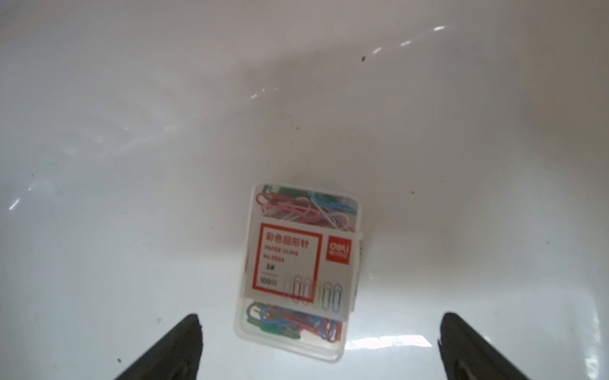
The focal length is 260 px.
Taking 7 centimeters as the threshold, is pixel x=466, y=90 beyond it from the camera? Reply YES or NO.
YES
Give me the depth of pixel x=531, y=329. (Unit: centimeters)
From the viewpoint of this photo, pixel x=531, y=329 is 11.6 centimeters away.
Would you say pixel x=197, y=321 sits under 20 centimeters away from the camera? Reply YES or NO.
YES
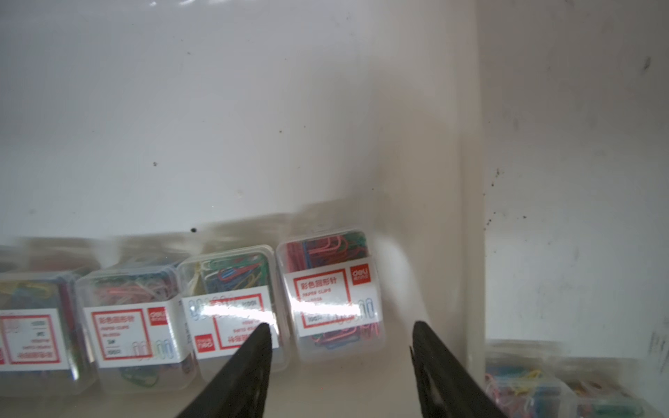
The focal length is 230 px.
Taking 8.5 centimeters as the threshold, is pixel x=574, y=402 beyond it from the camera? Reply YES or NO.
YES
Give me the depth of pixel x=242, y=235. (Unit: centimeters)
From the viewpoint of this photo, pixel x=242, y=235 is 14.7 centimeters away.
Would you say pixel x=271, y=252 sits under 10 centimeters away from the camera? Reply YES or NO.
NO
